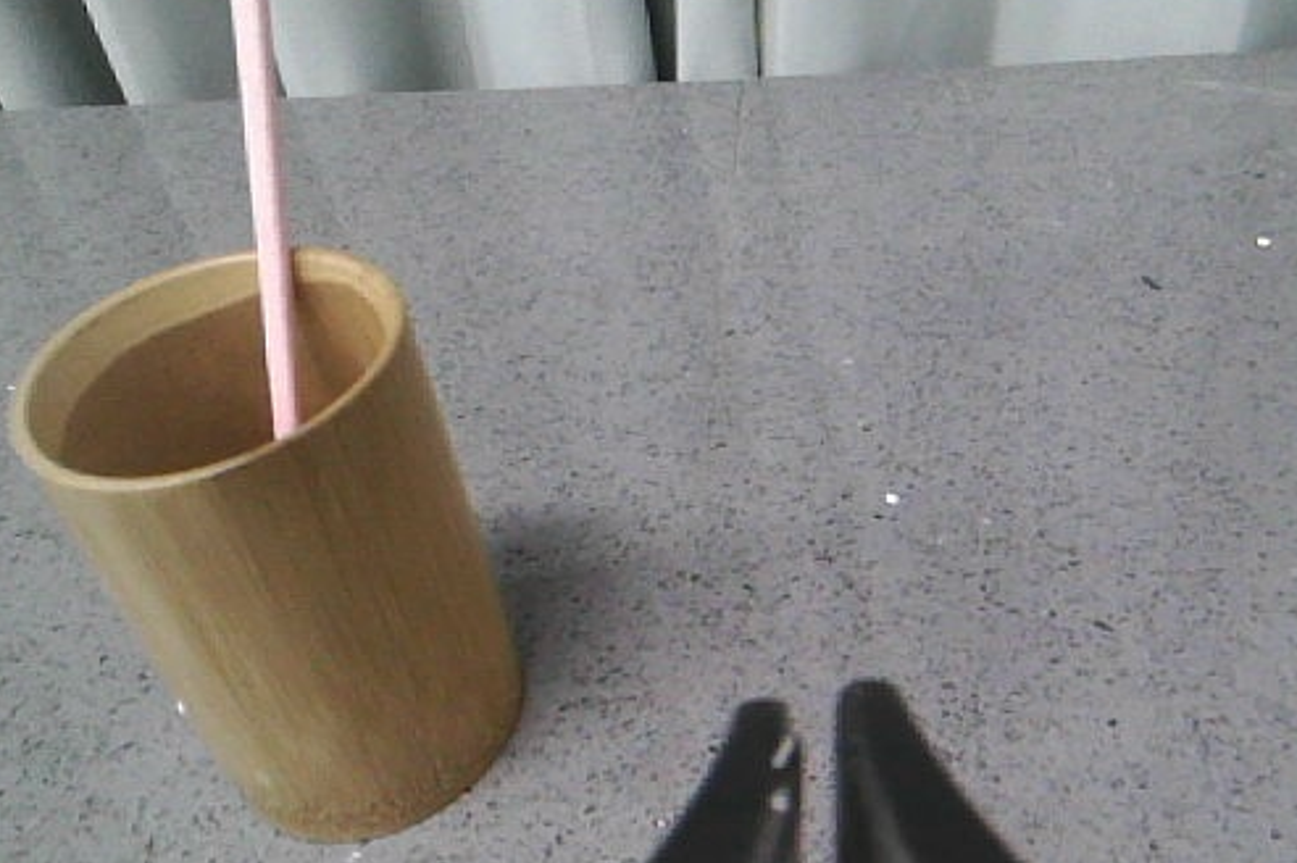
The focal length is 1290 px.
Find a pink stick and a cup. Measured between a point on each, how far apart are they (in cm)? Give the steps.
Pink stick: at (256, 148), depth ≈ 29.6 cm
Cup: at (303, 582), depth ≈ 27.0 cm
Difference across the image ≈ 9.8 cm
Depth difference = 29.6 - 27.0 = 2.6 cm
Straight-line distance = sqrt(difference across the image^2 + depth difference^2) = sqrt(9.8^2 + 2.6^2) = 10.1 cm
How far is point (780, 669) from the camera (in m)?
0.37
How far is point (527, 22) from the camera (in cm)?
63.7
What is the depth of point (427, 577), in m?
0.29
